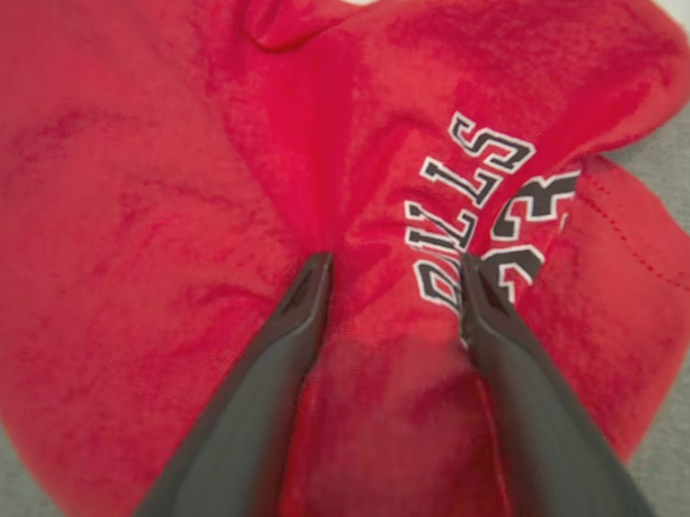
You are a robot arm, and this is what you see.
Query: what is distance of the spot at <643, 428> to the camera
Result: Approx. 78mm.
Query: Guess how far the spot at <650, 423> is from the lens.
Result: Approx. 79mm.
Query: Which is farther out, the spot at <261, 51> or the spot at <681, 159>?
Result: The spot at <261, 51>.
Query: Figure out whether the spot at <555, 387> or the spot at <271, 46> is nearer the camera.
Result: The spot at <555, 387>.
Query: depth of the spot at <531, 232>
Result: Approx. 95mm.
